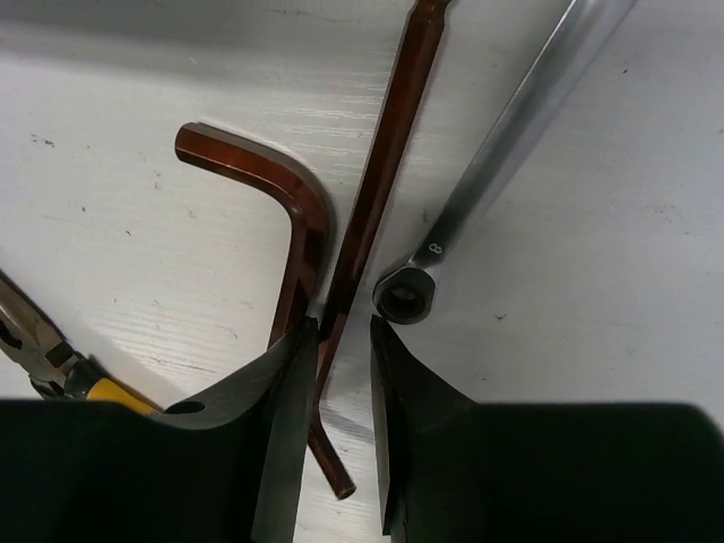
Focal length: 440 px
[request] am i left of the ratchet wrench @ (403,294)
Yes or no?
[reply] yes
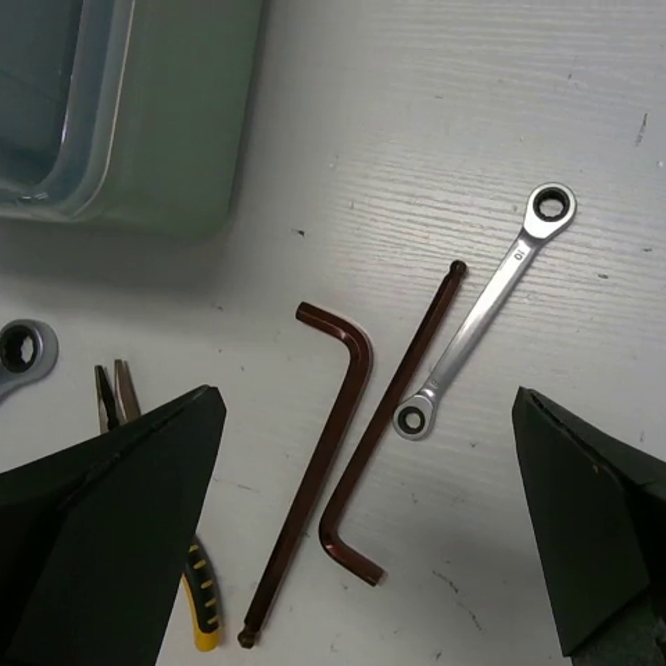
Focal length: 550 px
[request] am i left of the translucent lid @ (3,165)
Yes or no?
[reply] no
